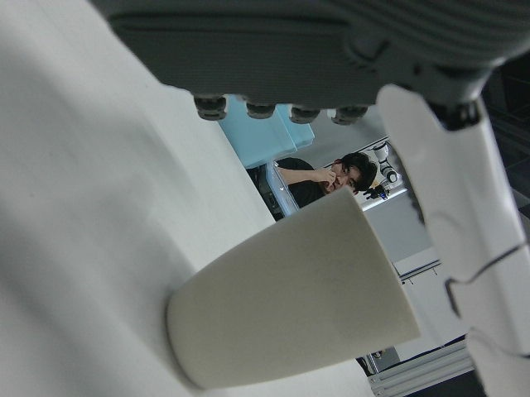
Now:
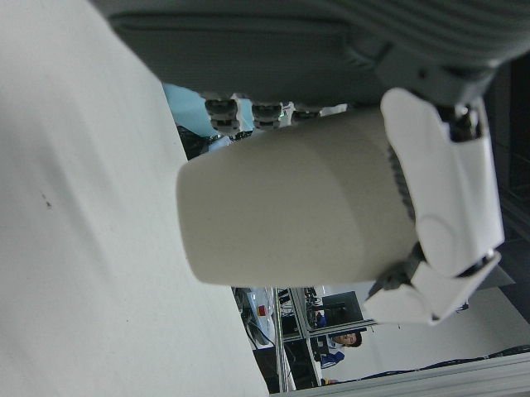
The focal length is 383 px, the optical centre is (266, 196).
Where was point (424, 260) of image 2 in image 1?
on the gripper
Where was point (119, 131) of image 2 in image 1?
[239, 213]
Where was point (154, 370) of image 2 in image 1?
out of view
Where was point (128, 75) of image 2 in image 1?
[222, 157]
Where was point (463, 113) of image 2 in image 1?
on the gripper
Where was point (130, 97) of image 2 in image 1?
[230, 176]
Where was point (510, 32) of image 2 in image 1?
on the gripper
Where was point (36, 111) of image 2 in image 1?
[218, 238]
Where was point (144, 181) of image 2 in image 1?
hidden
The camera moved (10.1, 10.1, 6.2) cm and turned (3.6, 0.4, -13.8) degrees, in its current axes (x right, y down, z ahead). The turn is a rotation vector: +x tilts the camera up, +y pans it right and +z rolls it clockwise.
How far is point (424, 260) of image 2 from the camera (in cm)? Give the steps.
Same point in image 1: it moves with the camera, so can't triangulate
Depth ≈ 11.3 cm
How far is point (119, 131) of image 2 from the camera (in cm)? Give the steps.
Same point in image 1: (239, 213)
Lens distortion: small
Without the rotation = (239, 213) rotated by (-3.6, -0.4, 13.8) degrees = (230, 230)
Disparity in x = 230 - 119 = 111 px
Pixels from centre = 230 - 266 = -36 px
Depth = (focal length * move right - pixels from centre * move ahead) / disparity = (383 * 10.1 - (-36) * 6.2) / 111 = (3868.3 - (-223.2)) / 111 = 4091.5 / 111 = 36.9 cm
